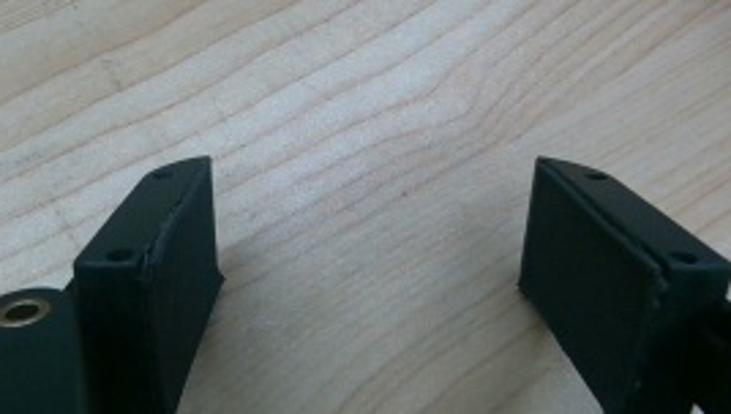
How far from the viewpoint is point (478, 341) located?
0.343ft

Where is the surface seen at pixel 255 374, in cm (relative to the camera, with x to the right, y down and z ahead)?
(-1.9, 2.8, 9.9)

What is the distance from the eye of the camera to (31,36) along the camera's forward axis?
130 millimetres

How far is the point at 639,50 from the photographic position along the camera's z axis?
138mm

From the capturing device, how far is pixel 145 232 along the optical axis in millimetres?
71

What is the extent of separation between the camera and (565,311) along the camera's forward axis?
0.086m

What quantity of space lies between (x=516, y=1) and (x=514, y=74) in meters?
0.023

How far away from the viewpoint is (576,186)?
0.085 m

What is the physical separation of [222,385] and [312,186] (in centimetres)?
4.1

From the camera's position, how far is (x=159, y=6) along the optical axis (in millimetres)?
136

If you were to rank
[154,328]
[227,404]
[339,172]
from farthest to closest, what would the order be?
[339,172] > [227,404] > [154,328]

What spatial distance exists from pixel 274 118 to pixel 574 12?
76 mm

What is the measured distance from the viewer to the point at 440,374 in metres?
0.102

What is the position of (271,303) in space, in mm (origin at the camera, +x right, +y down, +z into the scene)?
(-17, 17, 105)

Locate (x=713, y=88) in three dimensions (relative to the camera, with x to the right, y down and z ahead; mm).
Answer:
(76, -26, 134)

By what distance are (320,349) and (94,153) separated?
0.061 m

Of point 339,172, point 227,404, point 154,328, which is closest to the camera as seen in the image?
point 154,328

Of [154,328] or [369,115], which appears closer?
[154,328]

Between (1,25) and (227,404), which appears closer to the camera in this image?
(227,404)

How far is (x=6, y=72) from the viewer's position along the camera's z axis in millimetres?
125

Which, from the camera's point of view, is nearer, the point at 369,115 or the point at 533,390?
the point at 533,390

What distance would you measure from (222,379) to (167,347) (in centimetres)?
3.0
